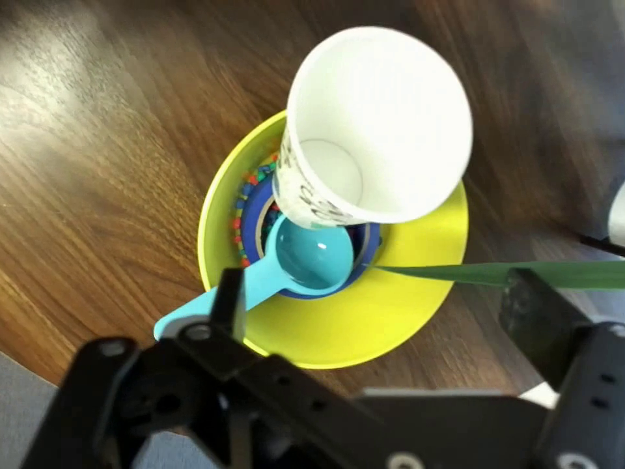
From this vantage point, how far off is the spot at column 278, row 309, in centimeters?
Looks like 34.1 cm.
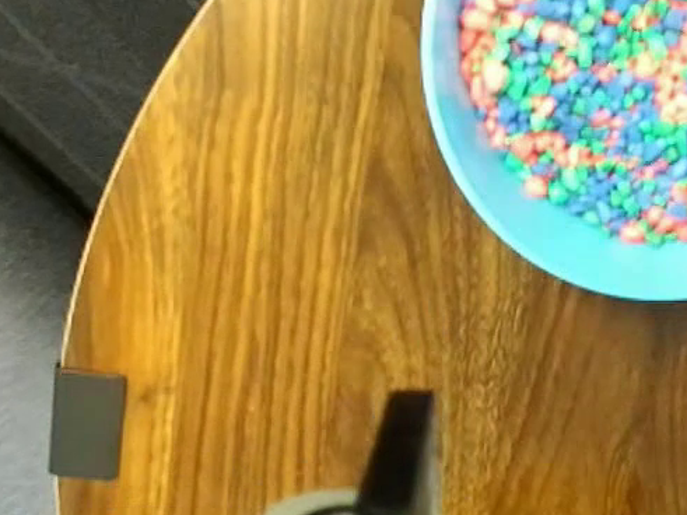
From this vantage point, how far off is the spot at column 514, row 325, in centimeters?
Looks like 43.0 cm.
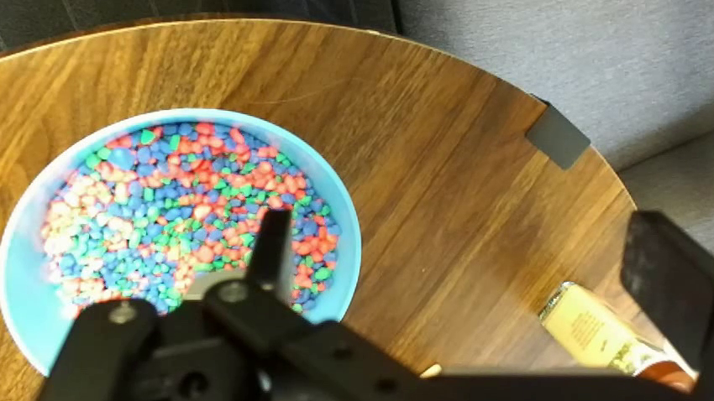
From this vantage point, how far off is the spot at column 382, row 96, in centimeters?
Looks like 37.2 cm.
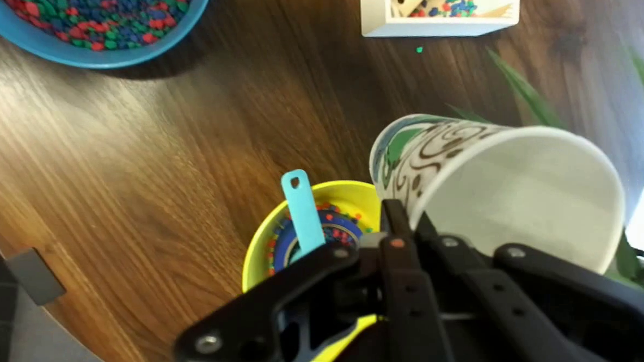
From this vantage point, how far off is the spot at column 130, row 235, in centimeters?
Looks like 37.6 cm.
